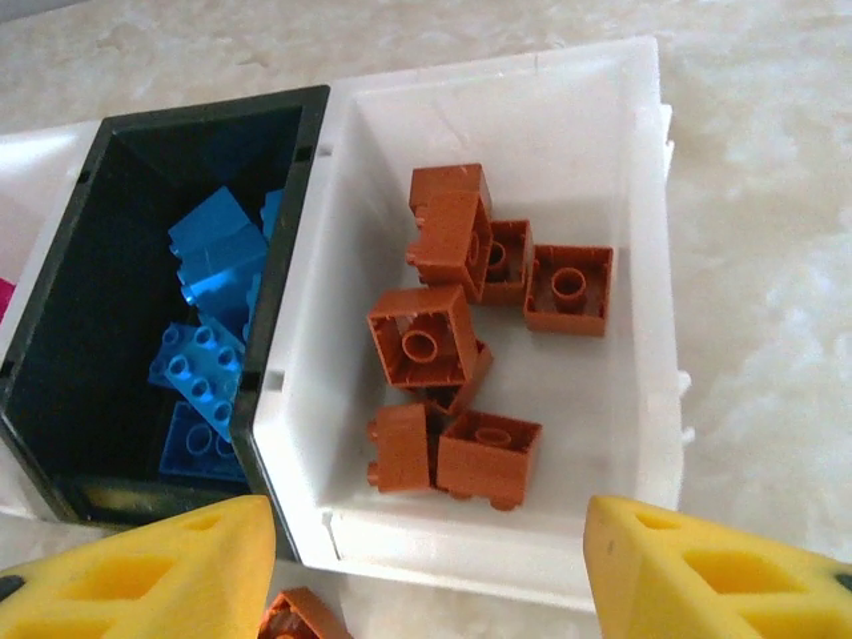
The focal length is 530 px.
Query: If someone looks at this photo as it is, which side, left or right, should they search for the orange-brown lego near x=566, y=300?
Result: right
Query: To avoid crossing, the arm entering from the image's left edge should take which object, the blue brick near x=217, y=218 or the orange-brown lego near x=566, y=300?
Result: the blue brick
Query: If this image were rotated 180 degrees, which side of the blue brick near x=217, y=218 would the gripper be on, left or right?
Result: left
